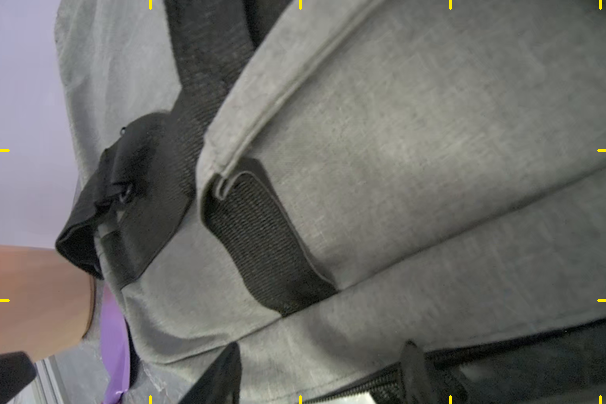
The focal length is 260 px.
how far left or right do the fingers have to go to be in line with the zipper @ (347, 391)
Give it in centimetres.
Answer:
Centering the tool tip on the zipper @ (347, 391) calls for a sideways translation of 1.2 cm right.
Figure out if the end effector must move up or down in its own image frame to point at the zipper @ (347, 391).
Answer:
Pointing the TCP at the zipper @ (347, 391) means moving it in the image down.
